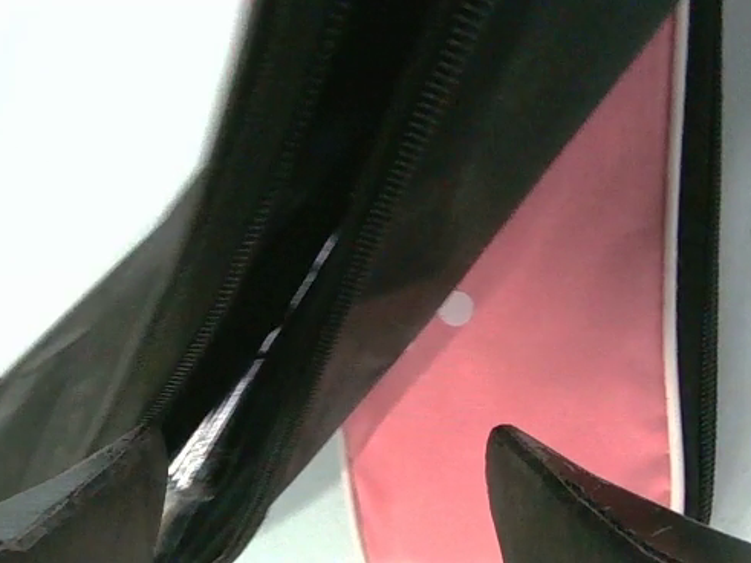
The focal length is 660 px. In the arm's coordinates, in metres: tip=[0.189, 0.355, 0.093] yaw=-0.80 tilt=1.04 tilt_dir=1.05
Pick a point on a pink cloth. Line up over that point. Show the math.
Pink cloth: pixel (548, 364)
Going straight down, the gripper lands at: (406, 436)
Gap right in the image: about 0.041 m
Gap up in the image: about 0.020 m
Image right, in the arm's axes = (cos(yaw), sin(yaw)) = (cos(-0.80), sin(-0.80)) = (0.697, -0.717)
Image up, in the arm's axes = (-sin(yaw), cos(yaw)) = (0.717, 0.697)
Move = gap right * image right + gap up * image up = 0.041 * (0.697, -0.717) + 0.020 * (0.717, 0.697) = (0.043, -0.015) m
Goal = tip + move = (0.189, 0.355) + (0.043, -0.015) = (0.232, 0.340) m
Length of the move = sqrt(0.043^2 + (-0.015)^2) = 0.046 m
Lined up before the move (within 0.02 m)? 0.046 >= 0.02, so no
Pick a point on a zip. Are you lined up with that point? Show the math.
Zip: pixel (701, 117)
Going straight down, the gripper lands at: (406, 436)
Gap right in the image: about 0.083 m
Gap up in the image: about 0.084 m
Image right, in the arm's axes = (cos(yaw), sin(yaw)) = (cos(-0.80), sin(-0.80)) = (0.697, -0.717)
Image up, in the arm's axes = (-sin(yaw), cos(yaw)) = (0.717, 0.697)
Move = gap right * image right + gap up * image up = 0.083 * (0.697, -0.717) + 0.084 * (0.717, 0.697) = (0.118, -0.001) m
Goal = tip + move = (0.189, 0.355) + (0.118, -0.001) = (0.307, 0.354) m
Length of the move = sqrt(0.118^2 + (-0.001)^2) = 0.118 m
Lined up (within 0.02 m)? 0.118 >= 0.02, so no
